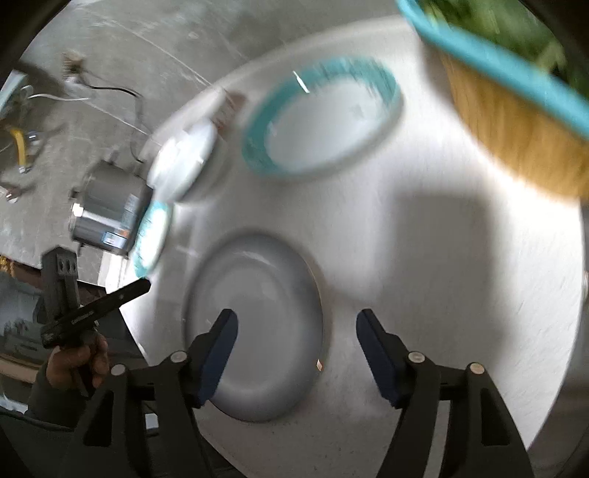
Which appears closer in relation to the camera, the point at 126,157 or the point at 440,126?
the point at 440,126

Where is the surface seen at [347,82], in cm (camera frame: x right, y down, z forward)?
(6.4, -21.0, 20.8)

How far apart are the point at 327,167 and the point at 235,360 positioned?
200 mm

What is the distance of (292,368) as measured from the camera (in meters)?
0.161

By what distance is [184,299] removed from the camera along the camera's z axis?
0.274m

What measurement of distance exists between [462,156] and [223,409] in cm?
30.9

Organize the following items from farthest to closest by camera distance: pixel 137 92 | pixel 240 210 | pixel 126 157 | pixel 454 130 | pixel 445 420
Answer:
pixel 126 157
pixel 137 92
pixel 240 210
pixel 454 130
pixel 445 420

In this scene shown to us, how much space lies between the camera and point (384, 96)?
0.175 m

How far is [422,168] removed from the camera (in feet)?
0.468

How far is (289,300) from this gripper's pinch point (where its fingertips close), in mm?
49

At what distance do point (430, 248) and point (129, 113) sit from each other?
2.485 ft

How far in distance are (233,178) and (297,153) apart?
0.334 ft

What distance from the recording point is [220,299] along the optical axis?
225 mm

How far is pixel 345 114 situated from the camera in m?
0.197

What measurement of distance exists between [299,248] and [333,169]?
0.253 feet

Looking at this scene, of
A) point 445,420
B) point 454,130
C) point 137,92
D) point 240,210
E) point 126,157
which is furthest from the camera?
point 126,157

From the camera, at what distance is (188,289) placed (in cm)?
27.4

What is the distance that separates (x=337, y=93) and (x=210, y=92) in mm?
280

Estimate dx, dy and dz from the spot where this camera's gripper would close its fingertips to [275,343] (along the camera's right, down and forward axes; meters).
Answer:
(-0.016, 0.036, 0.045)

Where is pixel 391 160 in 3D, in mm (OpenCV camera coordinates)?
(78, -76, 159)

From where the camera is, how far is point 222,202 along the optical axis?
275 mm

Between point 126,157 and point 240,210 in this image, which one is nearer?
point 240,210

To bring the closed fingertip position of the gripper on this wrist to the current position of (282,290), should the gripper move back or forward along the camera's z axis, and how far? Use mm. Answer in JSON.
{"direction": "forward", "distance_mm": 55}

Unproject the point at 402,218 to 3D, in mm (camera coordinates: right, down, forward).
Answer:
(76, -26, 145)

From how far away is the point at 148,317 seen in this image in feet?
1.080

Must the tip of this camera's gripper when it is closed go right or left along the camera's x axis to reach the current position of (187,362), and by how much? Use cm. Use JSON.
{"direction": "left", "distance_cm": 4.0}
